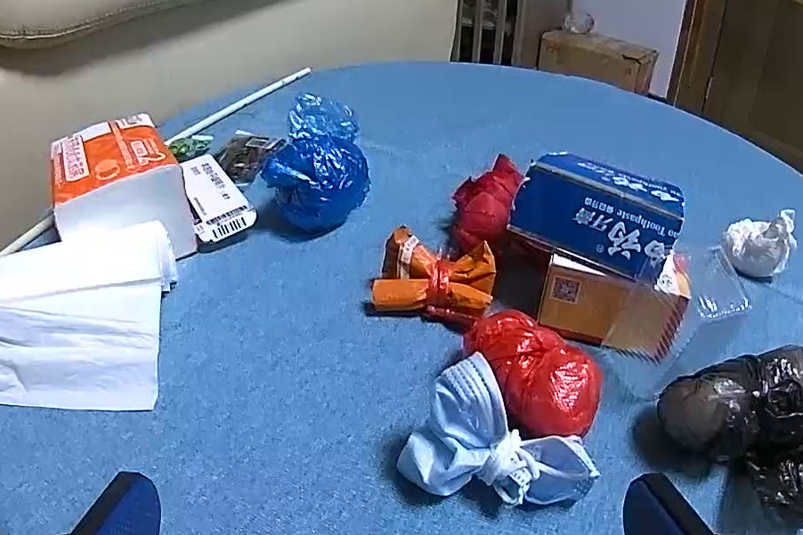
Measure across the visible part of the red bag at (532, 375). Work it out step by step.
Actual span: about 7.0 cm
Endpoints: (468, 331), (594, 418)
Span in the image = sqrt((594 - 468)^2 + (418 - 331)^2) = 153 px
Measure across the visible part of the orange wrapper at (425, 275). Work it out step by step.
Actual span: about 6.4 cm
Endpoints: (384, 267), (492, 289)
Span in the image = sqrt((492 - 384)^2 + (289 - 267)^2) = 110 px
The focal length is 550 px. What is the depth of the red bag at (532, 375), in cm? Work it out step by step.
Distance = focal length * actual span / span in the image = 550 * 7.0 / 153 = 25.2 cm
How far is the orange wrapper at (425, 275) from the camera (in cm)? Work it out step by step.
Distance = focal length * actual span / span in the image = 550 * 6.4 / 110 = 32.0 cm
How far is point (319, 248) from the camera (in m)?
0.368
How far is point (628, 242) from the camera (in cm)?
26.3
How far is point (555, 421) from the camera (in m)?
0.224
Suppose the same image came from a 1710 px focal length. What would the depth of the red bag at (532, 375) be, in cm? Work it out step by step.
Distance = focal length * actual span / span in the image = 1710 * 7.0 / 153 = 78.2 cm
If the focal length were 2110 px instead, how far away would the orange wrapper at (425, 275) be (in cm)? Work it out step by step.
Distance = focal length * actual span / span in the image = 2110 * 6.4 / 110 = 122.8 cm
